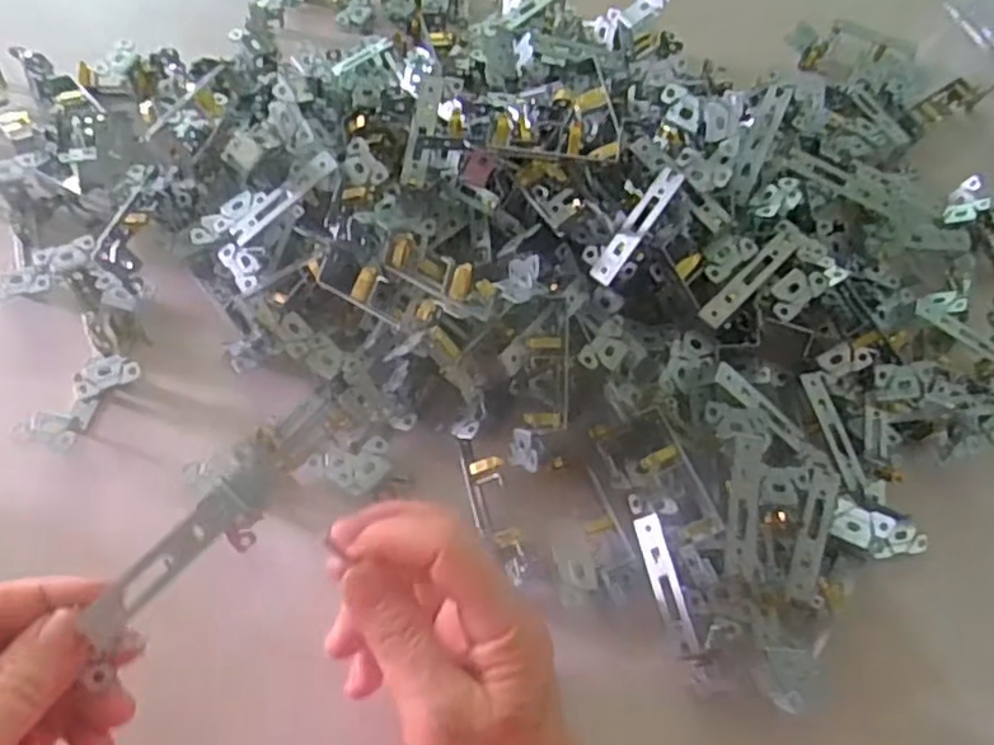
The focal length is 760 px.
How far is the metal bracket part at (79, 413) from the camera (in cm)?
40.4
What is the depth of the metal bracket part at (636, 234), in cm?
39.5
